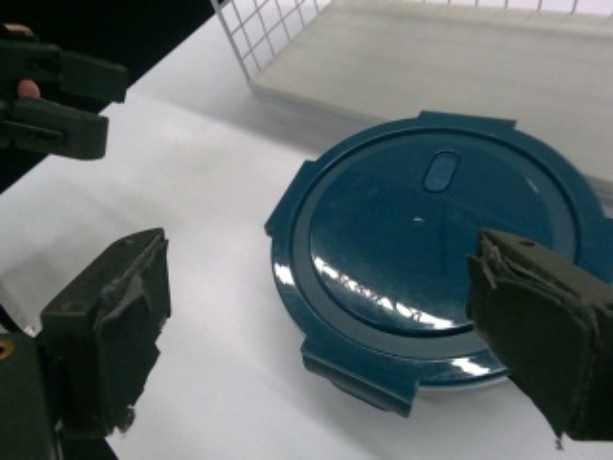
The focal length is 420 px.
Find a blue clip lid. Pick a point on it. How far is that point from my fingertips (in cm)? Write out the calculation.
Where the fingertips would meet: at (315, 261), depth ≈ 11.2 cm
Blue clip lid: at (437, 177), depth ≈ 20.4 cm
Ahead = object depth − fingertip depth = 20.4 − 11.2 = 9.2 cm
Right of the fingertips ≈ 6.8 cm
Down from the fingertips ≈ -3.5 cm
Total distance = √(ahead² + right² + down²) = √(9.2² + 6.8² + (-3.5)²) = 12.0 cm
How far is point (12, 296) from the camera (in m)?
0.357
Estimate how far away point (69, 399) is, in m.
0.066
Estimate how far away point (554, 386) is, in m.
0.073
